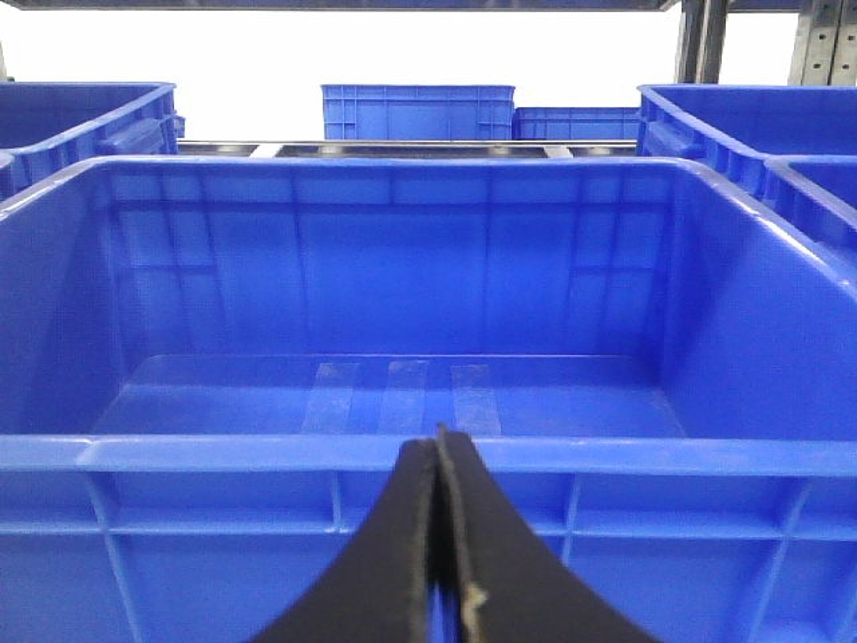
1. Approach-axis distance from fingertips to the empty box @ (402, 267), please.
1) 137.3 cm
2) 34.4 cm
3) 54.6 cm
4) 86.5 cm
2
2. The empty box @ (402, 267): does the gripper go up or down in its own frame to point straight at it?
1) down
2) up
1
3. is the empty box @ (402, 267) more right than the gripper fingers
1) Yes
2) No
2
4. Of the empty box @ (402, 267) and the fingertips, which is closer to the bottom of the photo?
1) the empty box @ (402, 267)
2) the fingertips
2
